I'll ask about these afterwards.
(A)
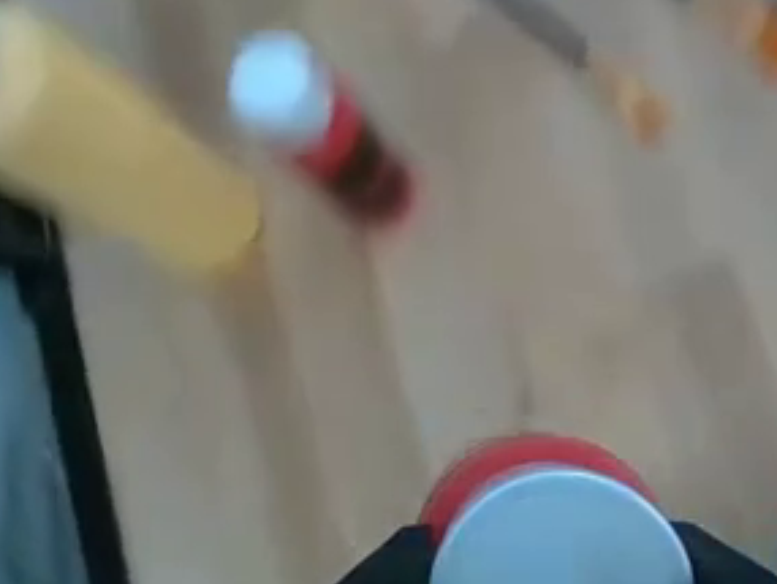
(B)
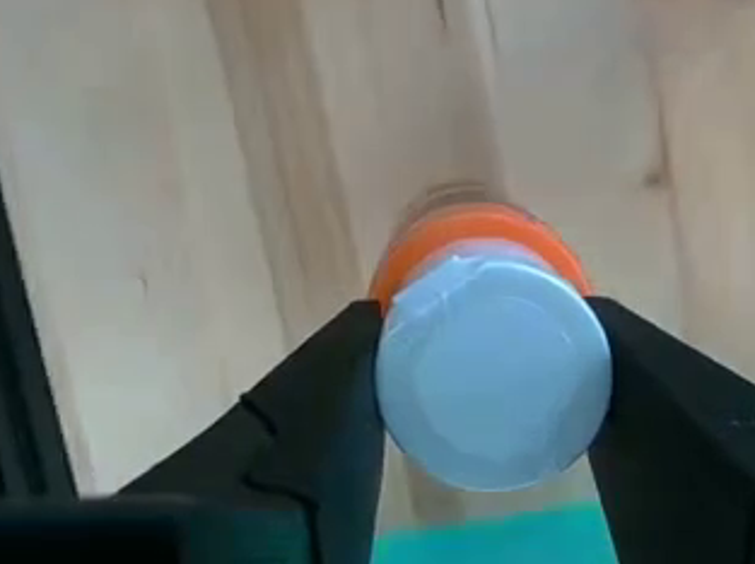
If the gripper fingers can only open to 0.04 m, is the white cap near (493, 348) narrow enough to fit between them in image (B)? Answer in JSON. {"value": true}
